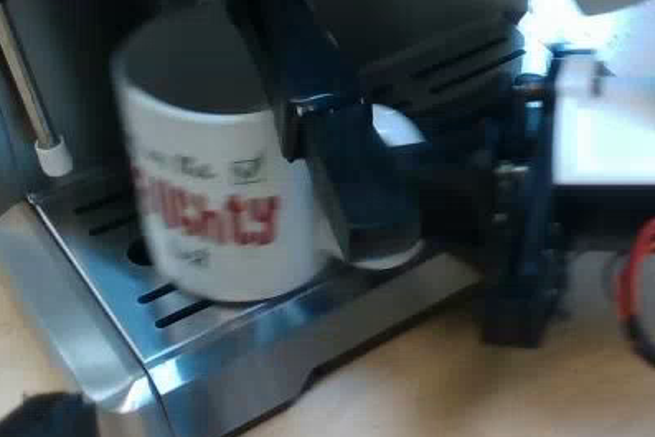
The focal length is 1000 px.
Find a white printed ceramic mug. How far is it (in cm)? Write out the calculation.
Position in the image: (236, 230)
Endpoints: (158, 19), (261, 299)
Size in the image = √((261 - 158)² + (299 - 19)²) = 298 px
Actual size ≈ 11.7 cm
Depth = focal length · actual size / size in the image = 1000 · 11.7 / 298 = 39.3 cm
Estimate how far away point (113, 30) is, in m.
0.413
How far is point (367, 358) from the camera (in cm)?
46.1
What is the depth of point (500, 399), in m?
0.449
